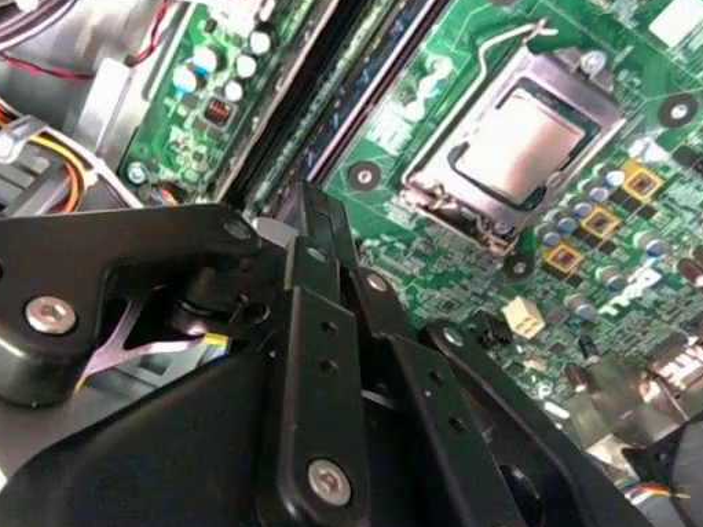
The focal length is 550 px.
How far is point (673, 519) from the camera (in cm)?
20.0
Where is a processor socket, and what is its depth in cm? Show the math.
Location: (502, 156)
Opposite edges: (442, 222), (578, 70)
Size in the image = √((578 - 442)² + (222 - 70)²) = 204 px
Physical size ≈ 6.7 cm
Distance from the camera = focal length × physical size / size in the image = 550 × 6.7 / 204 = 18.1 cm
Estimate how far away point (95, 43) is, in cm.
19.8
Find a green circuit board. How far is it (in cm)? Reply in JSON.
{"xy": [197, 125], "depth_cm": 19.5}
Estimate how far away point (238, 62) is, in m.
0.173
